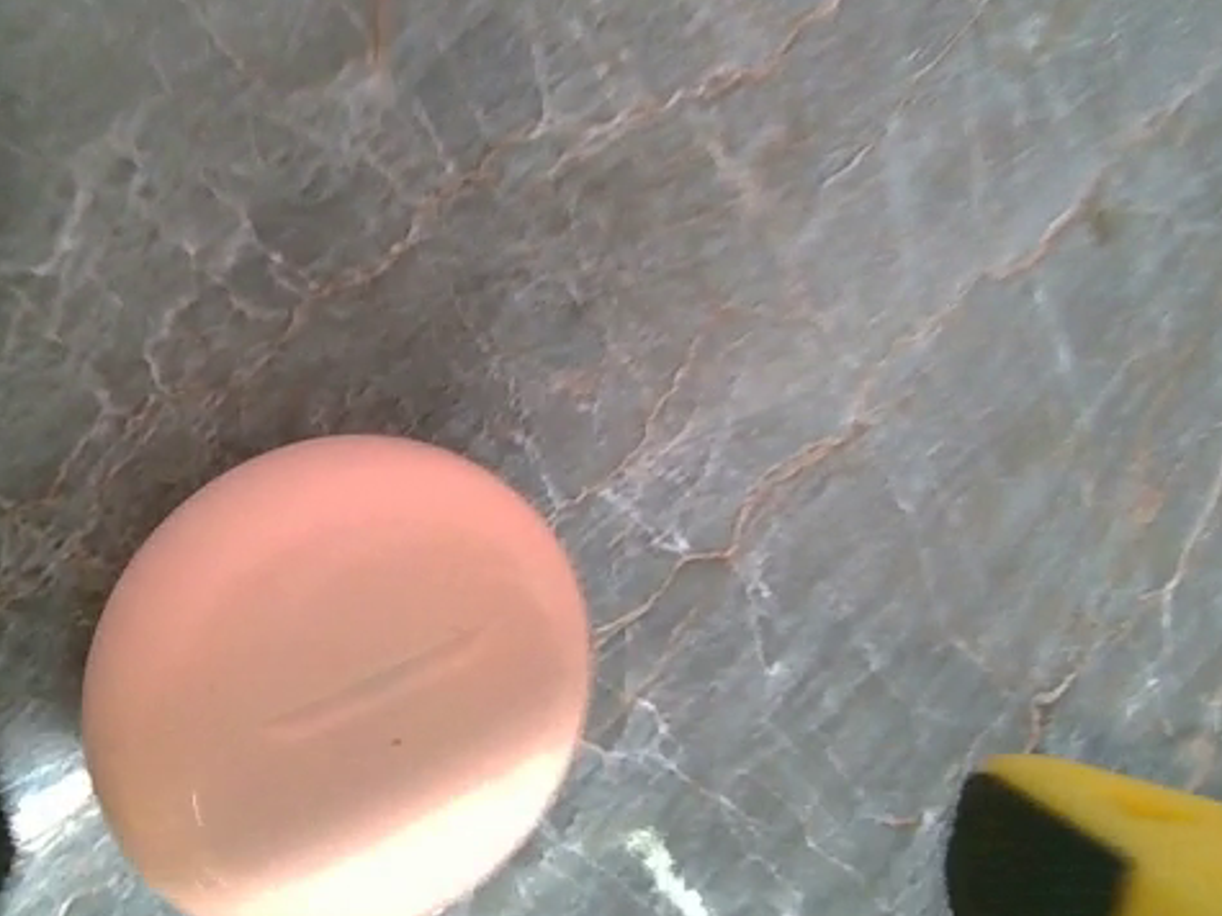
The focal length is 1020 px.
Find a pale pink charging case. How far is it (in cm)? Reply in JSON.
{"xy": [338, 670], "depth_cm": 8.7}
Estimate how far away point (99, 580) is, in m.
0.095
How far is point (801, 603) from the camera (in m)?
0.150
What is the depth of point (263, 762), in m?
0.085
